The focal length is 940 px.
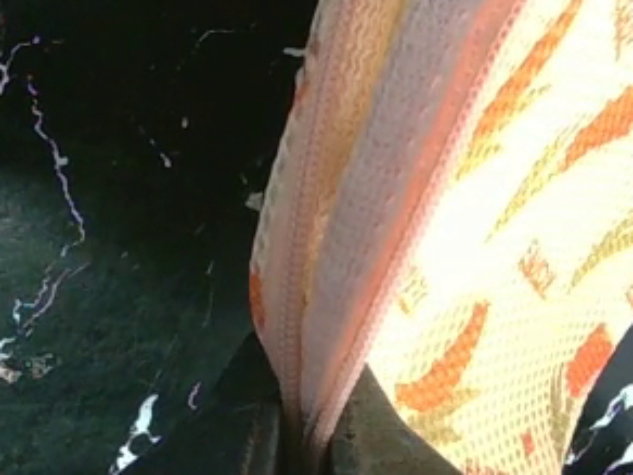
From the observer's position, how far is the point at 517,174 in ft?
0.564

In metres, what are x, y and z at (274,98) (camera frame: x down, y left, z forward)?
(-0.028, 0.009, 0.190)

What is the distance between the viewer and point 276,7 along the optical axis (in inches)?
7.06

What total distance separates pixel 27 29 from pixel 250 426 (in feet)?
0.280

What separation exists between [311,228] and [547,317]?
10.2 centimetres

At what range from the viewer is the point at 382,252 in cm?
10.8

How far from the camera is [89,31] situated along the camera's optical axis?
162 mm

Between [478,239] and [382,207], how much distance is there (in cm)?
7.0

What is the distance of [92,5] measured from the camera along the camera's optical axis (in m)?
0.159

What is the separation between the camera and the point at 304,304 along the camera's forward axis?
11.8 centimetres

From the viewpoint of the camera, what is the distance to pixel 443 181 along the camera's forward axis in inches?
4.19

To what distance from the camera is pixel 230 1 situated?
0.173 meters

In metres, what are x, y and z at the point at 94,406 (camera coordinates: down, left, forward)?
(0.038, 0.049, 0.208)

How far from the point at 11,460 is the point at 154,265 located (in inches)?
2.13

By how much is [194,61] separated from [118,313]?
5.7cm

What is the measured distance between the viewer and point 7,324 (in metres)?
0.184

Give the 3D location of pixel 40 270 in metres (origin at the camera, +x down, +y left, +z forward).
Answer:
(0.006, 0.053, 0.181)

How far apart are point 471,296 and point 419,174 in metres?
0.079
